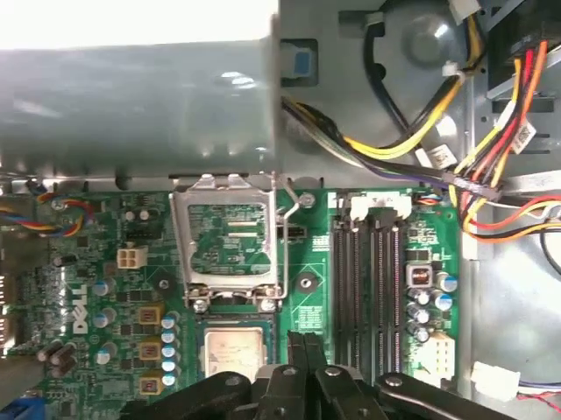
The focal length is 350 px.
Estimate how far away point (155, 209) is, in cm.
18.2
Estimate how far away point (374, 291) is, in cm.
17.7
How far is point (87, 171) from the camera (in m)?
0.165
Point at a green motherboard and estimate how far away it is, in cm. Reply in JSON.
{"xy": [355, 269], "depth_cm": 17.8}
